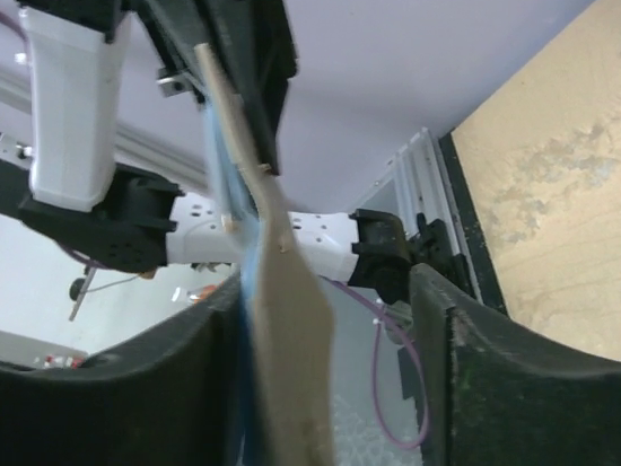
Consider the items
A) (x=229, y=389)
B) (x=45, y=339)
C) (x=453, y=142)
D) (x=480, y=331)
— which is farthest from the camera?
(x=45, y=339)

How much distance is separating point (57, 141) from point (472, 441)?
0.378 meters

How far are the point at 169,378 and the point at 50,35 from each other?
12.04 inches

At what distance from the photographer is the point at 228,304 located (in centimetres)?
10.8

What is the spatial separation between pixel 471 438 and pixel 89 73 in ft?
1.101

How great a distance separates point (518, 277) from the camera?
47.1 cm

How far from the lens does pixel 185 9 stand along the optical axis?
0.195m

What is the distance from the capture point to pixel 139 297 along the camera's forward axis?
2807mm

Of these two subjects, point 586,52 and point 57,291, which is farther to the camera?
point 57,291

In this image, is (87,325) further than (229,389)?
Yes

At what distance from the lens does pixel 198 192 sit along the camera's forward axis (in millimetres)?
791

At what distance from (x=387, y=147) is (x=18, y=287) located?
8.319ft

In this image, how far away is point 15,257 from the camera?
2.607 metres

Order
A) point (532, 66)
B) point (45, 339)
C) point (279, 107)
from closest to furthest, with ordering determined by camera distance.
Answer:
point (279, 107) → point (532, 66) → point (45, 339)

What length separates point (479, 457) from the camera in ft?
0.253

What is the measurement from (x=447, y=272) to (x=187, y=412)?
0.509 m

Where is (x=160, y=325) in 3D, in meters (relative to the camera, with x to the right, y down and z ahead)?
(-0.032, 0.020, 0.096)

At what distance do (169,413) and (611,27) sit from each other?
2.018 ft

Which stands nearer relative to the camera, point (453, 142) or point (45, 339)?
point (453, 142)

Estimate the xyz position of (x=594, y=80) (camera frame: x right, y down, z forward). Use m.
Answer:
(0.322, -0.173, 0.476)

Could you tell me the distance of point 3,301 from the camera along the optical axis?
247.3 centimetres

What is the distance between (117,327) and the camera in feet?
8.749

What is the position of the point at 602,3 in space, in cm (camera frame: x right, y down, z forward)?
(35.6, -28.0, 50.8)
